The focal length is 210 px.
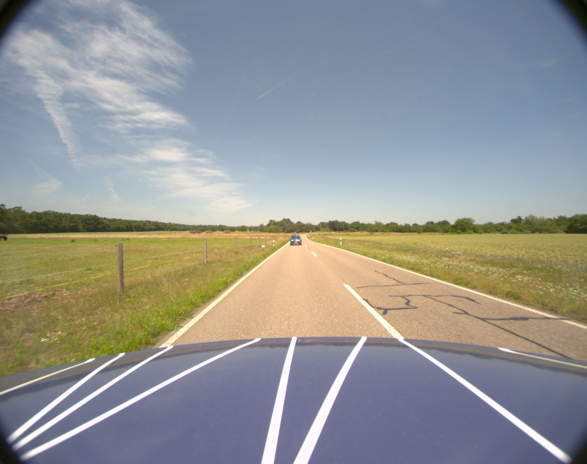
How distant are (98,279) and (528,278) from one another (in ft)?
54.0

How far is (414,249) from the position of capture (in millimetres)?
20446

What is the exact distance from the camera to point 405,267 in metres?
9.30

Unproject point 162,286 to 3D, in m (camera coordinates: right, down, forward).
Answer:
(-3.70, 1.45, 5.79)

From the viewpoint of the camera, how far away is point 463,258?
43.5 ft

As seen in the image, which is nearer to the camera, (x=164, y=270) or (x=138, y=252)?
(x=164, y=270)

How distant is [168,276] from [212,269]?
192 cm

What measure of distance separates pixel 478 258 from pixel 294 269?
12.9m

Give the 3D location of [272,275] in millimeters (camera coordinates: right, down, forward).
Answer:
(-924, 1675, 8486)

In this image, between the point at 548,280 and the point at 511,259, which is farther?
the point at 511,259

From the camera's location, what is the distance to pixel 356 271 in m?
9.09

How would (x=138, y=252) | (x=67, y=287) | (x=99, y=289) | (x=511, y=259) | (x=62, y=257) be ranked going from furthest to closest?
(x=138, y=252) → (x=62, y=257) → (x=511, y=259) → (x=67, y=287) → (x=99, y=289)

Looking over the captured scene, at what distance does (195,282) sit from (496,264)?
14.3 metres

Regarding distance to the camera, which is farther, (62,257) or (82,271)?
(62,257)

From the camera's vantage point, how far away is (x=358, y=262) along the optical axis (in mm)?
11997

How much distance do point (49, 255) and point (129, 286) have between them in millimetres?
16481

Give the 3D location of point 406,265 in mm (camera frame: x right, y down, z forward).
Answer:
(5179, 1425, 9519)

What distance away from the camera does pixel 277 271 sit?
9.15 metres

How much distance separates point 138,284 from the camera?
22.5ft

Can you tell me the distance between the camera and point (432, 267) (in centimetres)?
1012

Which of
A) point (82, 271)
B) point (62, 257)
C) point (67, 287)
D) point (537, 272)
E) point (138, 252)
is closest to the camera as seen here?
point (67, 287)

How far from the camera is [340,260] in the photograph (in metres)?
12.6

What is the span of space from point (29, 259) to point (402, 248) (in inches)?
1173
